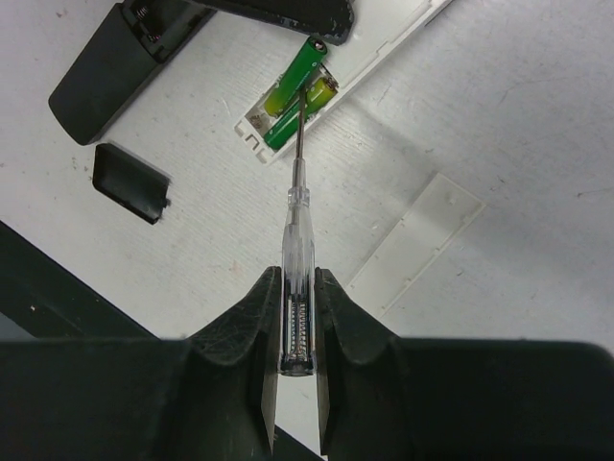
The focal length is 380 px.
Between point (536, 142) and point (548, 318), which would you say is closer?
point (536, 142)

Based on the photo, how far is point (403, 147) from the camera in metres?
0.193

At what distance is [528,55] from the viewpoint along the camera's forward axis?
0.159 metres

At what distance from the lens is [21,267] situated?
1.213 ft

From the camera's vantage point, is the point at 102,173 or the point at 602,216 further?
the point at 102,173

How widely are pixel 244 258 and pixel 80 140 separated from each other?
0.138m

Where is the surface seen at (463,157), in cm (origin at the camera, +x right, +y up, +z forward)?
(7.8, 3.5, 18.5)

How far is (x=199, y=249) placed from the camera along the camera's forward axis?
0.274 metres

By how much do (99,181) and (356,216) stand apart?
0.191 metres

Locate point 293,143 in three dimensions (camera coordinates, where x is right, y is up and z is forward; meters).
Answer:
(-0.006, 0.046, 0.205)

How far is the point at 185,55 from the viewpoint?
214mm

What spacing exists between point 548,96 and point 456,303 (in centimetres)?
11.8

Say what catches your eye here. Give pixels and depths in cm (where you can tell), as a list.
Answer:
- clear-handled screwdriver (295,230)
- white battery cover (413,245): 21.2 cm

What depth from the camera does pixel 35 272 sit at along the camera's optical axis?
1.195 ft

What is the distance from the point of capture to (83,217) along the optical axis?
12.04 inches

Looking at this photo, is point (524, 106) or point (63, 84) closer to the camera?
point (524, 106)

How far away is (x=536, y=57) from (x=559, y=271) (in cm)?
10.5

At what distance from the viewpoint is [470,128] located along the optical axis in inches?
7.01
